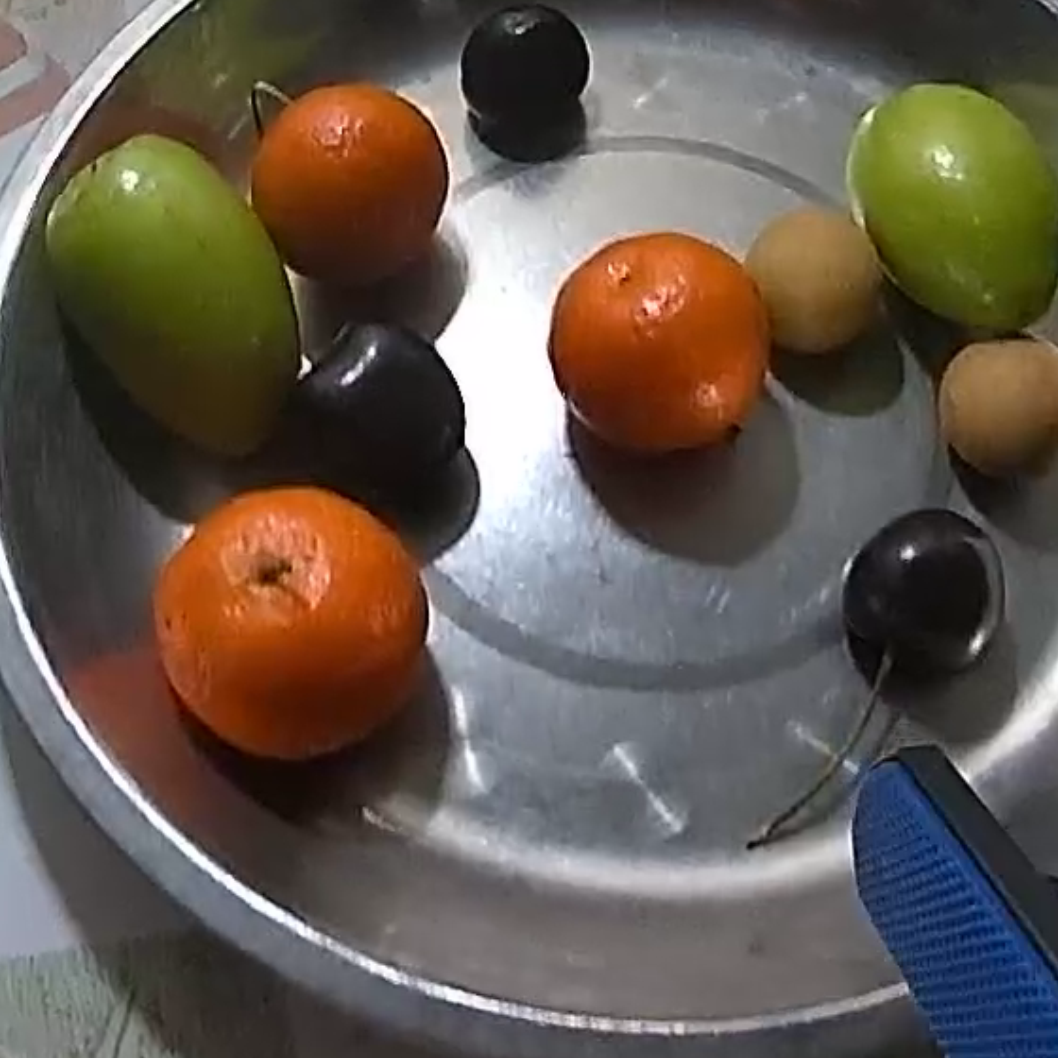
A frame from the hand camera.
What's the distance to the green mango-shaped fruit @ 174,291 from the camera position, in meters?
0.184
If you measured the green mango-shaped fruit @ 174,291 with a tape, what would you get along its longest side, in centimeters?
5.3
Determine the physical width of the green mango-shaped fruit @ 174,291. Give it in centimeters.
3.5
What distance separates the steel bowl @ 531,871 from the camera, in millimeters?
169
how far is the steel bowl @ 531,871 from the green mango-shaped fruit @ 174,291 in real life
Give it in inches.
4.2
